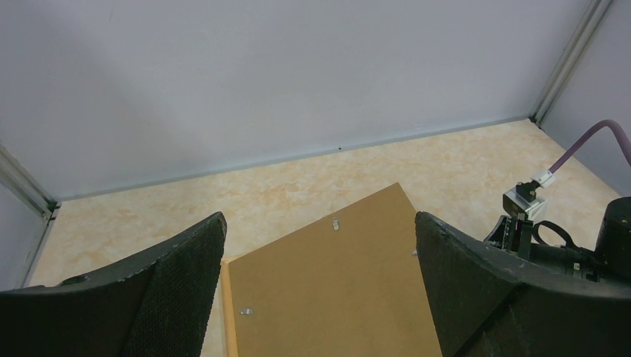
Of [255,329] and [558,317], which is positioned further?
[255,329]

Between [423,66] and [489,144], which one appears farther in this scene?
[489,144]

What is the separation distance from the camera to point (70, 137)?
59.4 cm

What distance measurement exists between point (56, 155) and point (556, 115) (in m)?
1.139

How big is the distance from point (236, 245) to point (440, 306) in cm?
50.3

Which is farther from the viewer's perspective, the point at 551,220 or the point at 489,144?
the point at 489,144

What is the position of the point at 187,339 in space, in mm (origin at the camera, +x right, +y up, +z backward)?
(-44, -53, -104)

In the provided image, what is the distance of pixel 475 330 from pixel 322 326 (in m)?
0.350

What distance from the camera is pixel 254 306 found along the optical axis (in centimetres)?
46.5

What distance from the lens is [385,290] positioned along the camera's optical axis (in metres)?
0.403

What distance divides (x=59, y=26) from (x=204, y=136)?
27.9cm

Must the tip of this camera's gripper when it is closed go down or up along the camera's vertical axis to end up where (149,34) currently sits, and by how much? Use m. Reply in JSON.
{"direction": "up", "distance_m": 0.251}

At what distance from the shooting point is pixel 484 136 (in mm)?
781

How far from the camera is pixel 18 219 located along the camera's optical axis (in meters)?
0.604

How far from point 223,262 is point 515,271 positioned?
1.729ft

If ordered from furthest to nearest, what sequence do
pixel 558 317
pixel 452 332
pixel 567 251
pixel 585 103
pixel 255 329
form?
pixel 585 103
pixel 255 329
pixel 567 251
pixel 452 332
pixel 558 317

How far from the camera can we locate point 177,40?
52.8cm

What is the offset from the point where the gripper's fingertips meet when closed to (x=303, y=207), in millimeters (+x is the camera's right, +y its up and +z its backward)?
(-33, -38, -483)

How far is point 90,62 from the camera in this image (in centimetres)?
51.8

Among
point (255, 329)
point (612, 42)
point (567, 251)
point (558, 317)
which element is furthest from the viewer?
point (612, 42)

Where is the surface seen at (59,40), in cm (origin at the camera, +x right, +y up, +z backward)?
(-40.1, 21.2, -48.8)

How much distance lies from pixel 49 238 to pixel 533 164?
0.994 metres

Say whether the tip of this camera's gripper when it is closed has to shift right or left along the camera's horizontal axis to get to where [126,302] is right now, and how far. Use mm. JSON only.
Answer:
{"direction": "left", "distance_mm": 44}

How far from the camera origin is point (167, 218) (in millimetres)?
618

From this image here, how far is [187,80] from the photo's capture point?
0.577 m

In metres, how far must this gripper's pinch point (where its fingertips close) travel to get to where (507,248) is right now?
0.303

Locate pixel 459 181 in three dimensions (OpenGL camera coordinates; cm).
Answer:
(29.3, -0.5, -67.6)
